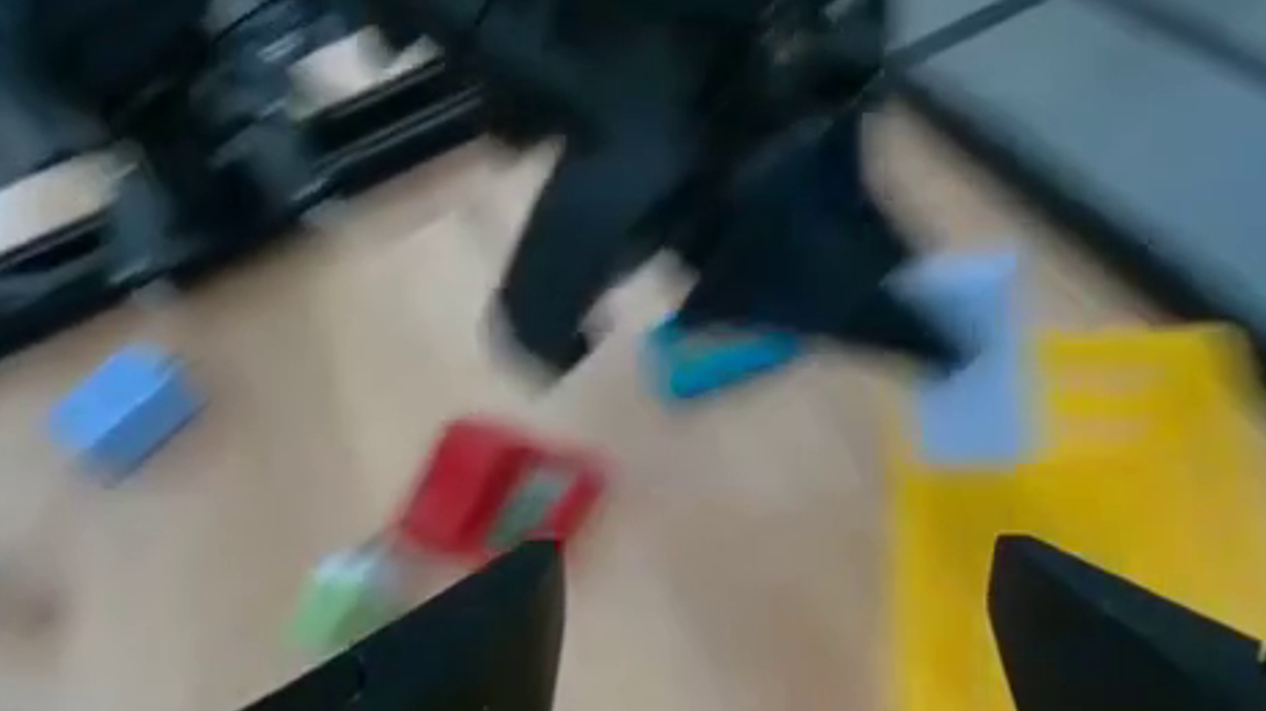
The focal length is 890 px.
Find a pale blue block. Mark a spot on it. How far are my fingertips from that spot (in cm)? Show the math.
Where the fingertips would meet: at (792, 577), depth ~ 10.9 cm
Pale blue block: at (133, 404), depth ~ 42.8 cm
Ahead = object depth - fingertip depth = 42.8 - 10.9 = 31.9 cm
Right of the fingertips ~ -28.8 cm
Down from the fingertips ~ -2.9 cm
Straight-line distance = sqrt(ahead**2 + right**2 + down**2) = sqrt(31.9**2 + (-28.8)**2 + (-2.9)**2) = 43.1 cm
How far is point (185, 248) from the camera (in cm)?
50.1
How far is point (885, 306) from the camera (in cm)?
23.5
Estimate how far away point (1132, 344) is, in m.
0.316
